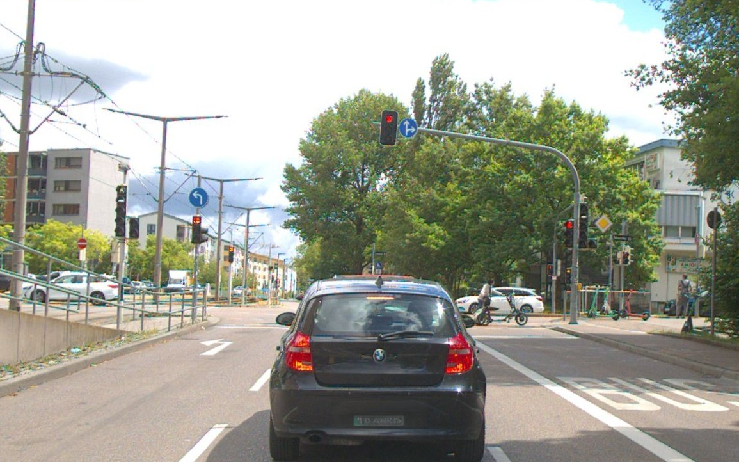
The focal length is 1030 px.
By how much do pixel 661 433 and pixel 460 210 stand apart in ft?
193

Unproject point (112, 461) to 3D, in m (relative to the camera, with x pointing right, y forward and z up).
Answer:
(-2.02, 8.15, -1.73)

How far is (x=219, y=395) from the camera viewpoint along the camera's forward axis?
41.0ft

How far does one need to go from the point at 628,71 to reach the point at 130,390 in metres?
11.4

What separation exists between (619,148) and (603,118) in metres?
4.17

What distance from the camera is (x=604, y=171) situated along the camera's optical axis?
191ft

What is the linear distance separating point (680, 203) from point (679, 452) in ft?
193

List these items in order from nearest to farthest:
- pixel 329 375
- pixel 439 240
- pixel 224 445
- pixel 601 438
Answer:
pixel 329 375 < pixel 224 445 < pixel 601 438 < pixel 439 240

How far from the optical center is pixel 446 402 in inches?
297

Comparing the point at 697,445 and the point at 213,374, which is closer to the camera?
the point at 697,445

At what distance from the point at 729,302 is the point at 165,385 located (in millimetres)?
16136

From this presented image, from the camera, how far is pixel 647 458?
847 cm

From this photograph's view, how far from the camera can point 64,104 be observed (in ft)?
105

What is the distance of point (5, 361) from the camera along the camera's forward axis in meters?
13.7

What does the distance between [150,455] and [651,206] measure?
2162 inches

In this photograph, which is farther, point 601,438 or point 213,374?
point 213,374

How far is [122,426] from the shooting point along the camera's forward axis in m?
9.82

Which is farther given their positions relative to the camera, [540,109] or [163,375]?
[540,109]

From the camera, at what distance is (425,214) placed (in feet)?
243

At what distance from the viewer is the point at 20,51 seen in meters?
32.2

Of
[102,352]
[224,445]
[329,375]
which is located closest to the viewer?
[329,375]

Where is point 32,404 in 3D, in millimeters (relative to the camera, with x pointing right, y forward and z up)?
(-3705, 11422, -1821)

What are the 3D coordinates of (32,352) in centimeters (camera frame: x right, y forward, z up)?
(-480, 1484, -166)
